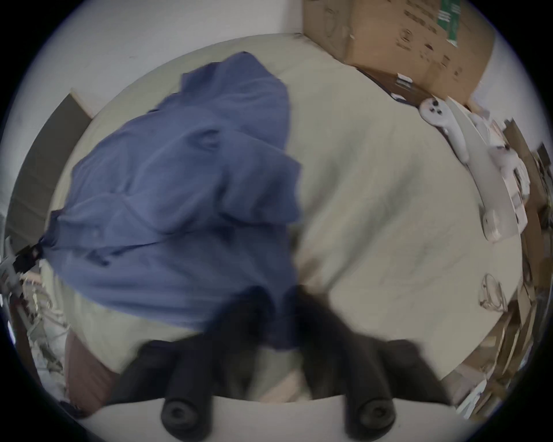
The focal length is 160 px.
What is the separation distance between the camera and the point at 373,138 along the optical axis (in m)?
0.151

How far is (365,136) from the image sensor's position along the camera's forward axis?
0.498 ft

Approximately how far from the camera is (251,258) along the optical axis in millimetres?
114

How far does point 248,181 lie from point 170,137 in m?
0.134

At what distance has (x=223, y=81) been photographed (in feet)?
0.598

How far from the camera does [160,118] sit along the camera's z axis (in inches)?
7.00

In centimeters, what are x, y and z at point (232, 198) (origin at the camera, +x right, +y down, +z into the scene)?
(-3.4, -1.8, 12.2)

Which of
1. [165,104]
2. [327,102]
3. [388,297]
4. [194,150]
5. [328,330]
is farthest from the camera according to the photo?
[165,104]

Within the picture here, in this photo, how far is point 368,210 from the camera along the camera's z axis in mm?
125

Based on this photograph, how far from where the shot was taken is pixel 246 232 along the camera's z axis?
0.124 metres

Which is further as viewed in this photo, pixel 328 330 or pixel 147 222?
pixel 147 222

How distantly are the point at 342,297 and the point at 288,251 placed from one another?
54 mm

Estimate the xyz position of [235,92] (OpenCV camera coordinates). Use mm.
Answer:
(-57, -179, 176)

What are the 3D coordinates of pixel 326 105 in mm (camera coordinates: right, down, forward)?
(65, -151, 172)

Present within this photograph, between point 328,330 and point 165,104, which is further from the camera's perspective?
point 165,104

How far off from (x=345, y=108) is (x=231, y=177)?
17.4 cm

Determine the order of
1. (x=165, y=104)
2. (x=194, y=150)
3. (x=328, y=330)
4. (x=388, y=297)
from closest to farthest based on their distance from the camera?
(x=328, y=330), (x=388, y=297), (x=194, y=150), (x=165, y=104)

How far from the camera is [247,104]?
16.3 cm

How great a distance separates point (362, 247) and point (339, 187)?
0.055 metres

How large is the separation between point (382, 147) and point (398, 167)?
0.096ft

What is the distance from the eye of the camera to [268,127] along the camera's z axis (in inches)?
6.03

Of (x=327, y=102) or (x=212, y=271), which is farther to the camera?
(x=327, y=102)

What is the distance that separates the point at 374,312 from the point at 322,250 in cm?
6.8
